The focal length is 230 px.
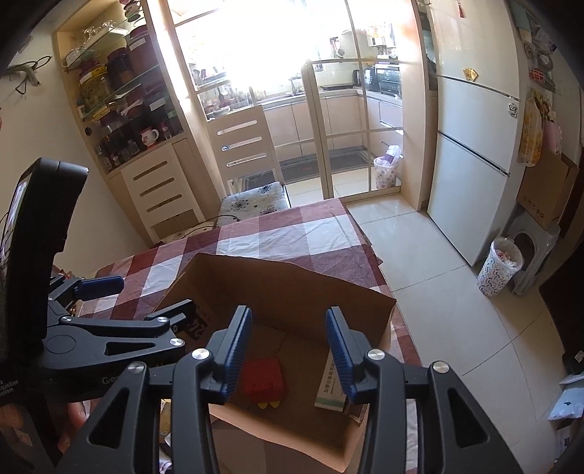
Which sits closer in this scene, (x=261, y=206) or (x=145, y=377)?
(x=145, y=377)

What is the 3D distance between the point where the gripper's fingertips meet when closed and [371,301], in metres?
0.10

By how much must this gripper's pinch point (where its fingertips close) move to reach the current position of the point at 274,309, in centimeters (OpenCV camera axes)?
(-2.0, 4.4, 17.2)

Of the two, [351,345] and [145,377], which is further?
[351,345]

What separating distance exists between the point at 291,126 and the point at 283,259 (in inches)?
64.23

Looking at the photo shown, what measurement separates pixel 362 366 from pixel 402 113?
1.87m

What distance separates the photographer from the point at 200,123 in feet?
3.65

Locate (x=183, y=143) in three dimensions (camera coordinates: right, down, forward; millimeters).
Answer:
(-559, -579, 1012)

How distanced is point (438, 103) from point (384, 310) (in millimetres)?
1476

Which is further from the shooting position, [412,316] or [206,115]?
[206,115]

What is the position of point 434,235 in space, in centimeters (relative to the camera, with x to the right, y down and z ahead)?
(103.9, -11.3, 134.7)

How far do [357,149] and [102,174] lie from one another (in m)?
2.01

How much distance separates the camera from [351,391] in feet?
0.22

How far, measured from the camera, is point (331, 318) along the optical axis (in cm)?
10.5

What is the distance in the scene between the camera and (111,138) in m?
0.90

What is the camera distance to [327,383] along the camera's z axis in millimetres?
245

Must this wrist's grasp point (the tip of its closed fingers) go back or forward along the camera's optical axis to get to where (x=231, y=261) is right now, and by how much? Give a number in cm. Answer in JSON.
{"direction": "forward", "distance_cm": 12.9}

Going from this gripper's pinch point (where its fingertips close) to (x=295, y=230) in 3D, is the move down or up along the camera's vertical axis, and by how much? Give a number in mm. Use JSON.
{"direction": "up", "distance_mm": 85}

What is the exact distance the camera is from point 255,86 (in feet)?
3.83

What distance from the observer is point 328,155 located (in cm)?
146.7

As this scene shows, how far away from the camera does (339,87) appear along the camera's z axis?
68.05 inches

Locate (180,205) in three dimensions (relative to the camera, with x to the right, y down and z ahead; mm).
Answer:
(-618, -263, 1164)

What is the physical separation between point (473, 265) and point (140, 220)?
220.2cm

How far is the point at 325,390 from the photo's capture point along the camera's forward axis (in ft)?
0.79

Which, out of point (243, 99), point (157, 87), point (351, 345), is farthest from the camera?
point (243, 99)

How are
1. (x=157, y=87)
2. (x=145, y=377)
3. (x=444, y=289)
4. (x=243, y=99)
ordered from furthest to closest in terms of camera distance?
(x=243, y=99)
(x=444, y=289)
(x=157, y=87)
(x=145, y=377)

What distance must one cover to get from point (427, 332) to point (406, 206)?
106.3cm
